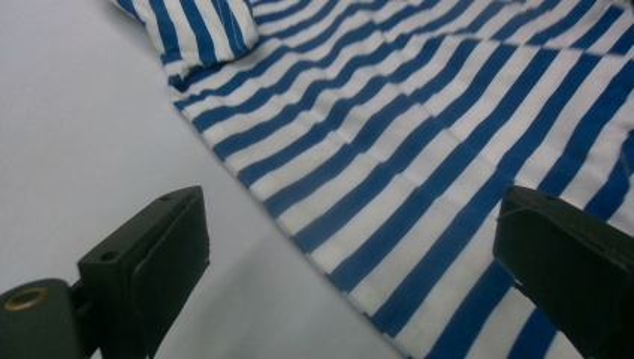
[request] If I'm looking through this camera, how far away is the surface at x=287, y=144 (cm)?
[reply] roughly 15.0 cm
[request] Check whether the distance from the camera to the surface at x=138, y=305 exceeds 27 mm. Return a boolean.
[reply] true
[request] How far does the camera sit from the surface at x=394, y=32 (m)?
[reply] roughly 0.207 m
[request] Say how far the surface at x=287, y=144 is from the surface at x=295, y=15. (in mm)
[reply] roughly 113 mm
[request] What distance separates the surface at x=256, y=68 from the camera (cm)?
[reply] roughly 18.1 cm
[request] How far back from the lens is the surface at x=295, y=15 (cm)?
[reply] roughly 21.5 cm
